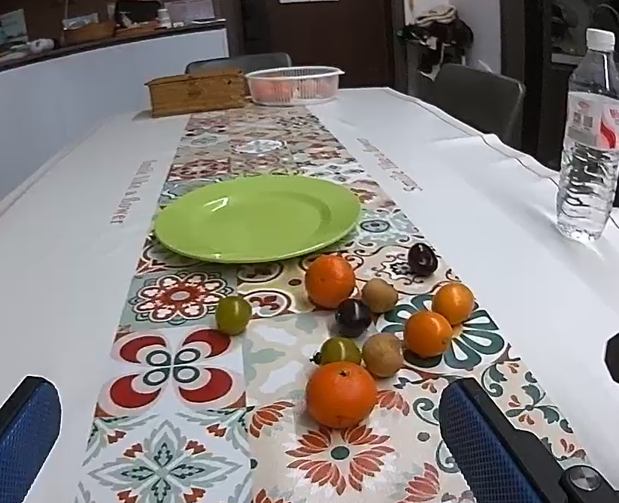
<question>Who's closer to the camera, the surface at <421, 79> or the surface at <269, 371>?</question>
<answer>The surface at <269, 371>.</answer>
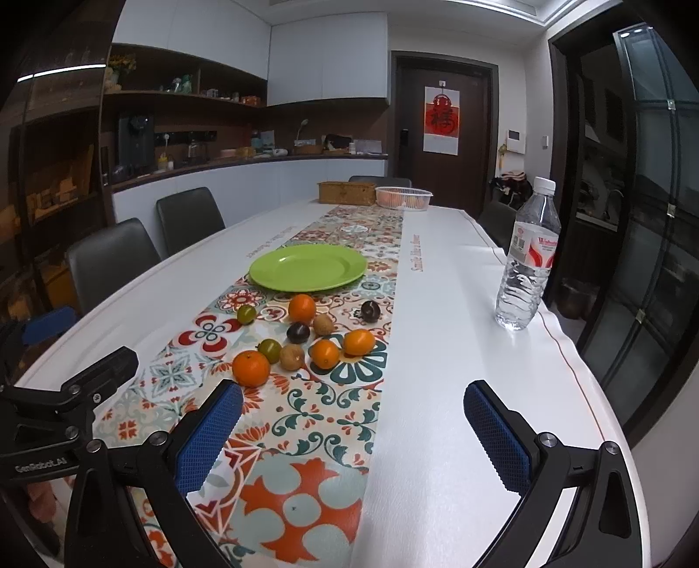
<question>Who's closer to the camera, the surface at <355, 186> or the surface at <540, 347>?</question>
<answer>The surface at <540, 347>.</answer>
